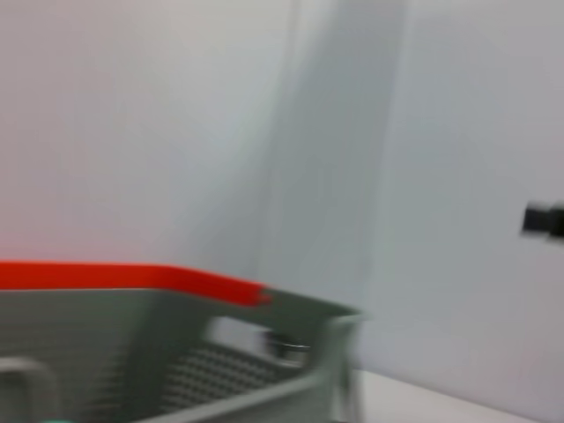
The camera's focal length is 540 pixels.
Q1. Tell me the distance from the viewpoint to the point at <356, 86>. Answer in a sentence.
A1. Along the camera's viewing axis, the point at <356, 86> is 86.9 cm out.

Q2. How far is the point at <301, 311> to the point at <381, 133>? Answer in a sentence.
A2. The Euclidean distance from the point at <301, 311> to the point at <381, 133> measures 58.3 cm.

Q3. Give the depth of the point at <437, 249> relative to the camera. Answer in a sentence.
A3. The scene depth at the point at <437, 249> is 93.5 cm.

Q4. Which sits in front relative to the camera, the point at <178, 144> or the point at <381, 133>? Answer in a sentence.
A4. In this photo, of the point at <178, 144> and the point at <381, 133>, the one closer to the camera is the point at <178, 144>.

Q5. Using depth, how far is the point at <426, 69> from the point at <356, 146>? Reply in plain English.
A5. Straight-line distance, the point at <426, 69> to the point at <356, 146>: 21.0 cm.

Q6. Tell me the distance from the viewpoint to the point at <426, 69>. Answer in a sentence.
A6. Seen from the camera, the point at <426, 69> lies at a depth of 96.7 cm.

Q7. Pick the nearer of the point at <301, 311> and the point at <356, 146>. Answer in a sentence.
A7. The point at <301, 311> and the point at <356, 146> differ in depth, and the closer of them is the point at <301, 311>.

